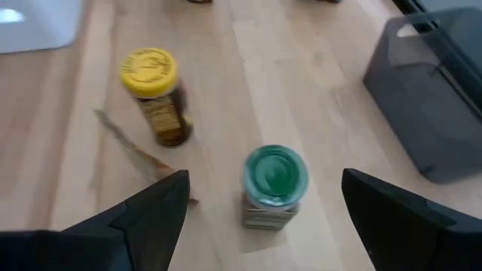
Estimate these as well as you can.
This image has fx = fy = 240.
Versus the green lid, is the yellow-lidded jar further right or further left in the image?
left

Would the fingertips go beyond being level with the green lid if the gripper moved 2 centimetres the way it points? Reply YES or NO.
NO.

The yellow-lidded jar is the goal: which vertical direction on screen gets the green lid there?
up

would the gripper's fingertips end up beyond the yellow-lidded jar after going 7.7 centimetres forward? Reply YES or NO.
NO.

